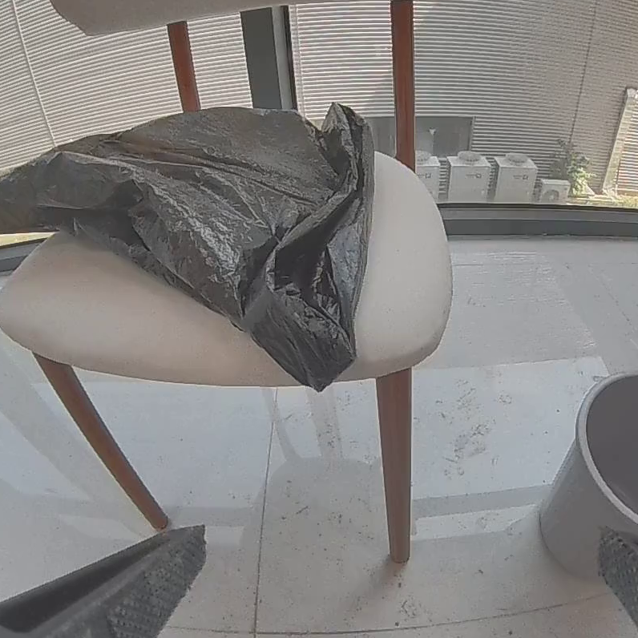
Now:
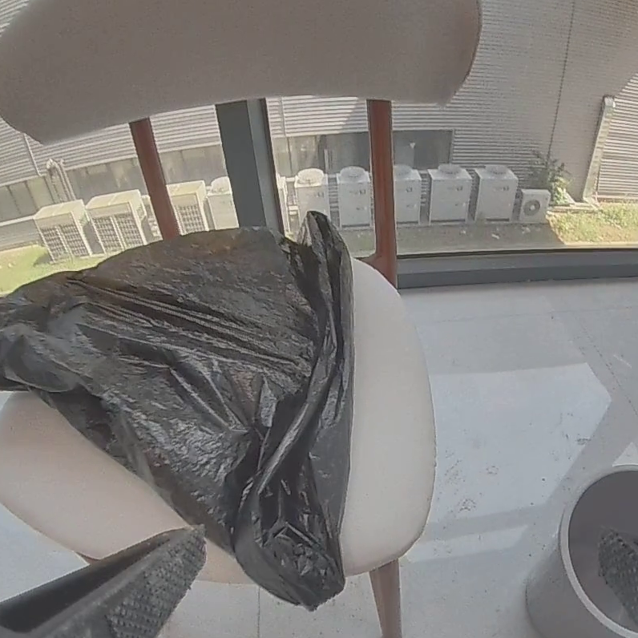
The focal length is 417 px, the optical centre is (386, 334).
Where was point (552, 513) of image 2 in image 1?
[567, 434]
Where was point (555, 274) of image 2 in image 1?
[574, 229]
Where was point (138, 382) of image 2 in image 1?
[166, 185]
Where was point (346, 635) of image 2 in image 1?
[352, 552]
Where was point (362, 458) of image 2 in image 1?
[378, 272]
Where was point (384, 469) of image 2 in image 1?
[400, 283]
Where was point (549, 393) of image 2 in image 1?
[564, 334]
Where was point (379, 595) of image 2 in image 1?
[389, 471]
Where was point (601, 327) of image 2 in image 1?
[617, 279]
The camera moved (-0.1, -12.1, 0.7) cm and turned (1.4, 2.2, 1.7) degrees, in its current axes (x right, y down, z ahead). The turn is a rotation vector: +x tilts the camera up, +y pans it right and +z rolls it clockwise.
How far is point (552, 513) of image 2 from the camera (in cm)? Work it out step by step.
Match in image 1: (567, 434)
Lens distortion: too large to triangulate
Depth by eye ≈ 69.0 cm
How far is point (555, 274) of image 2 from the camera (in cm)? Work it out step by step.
Match in image 1: (574, 229)
Lens distortion: too large to triangulate
Depth by eye ≈ 119.0 cm
